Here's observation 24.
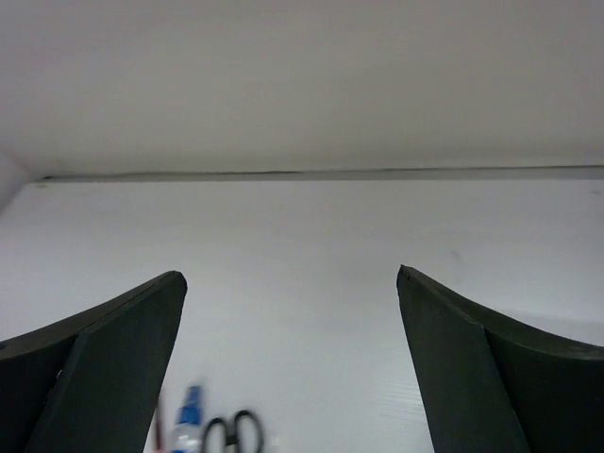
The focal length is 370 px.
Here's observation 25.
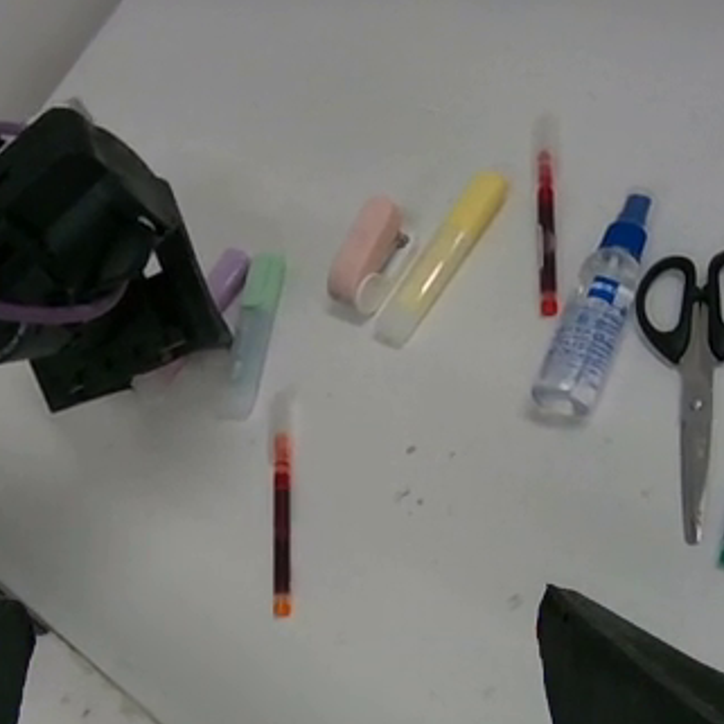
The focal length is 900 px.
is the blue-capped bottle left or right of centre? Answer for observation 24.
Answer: left
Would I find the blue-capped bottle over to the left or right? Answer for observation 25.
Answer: right
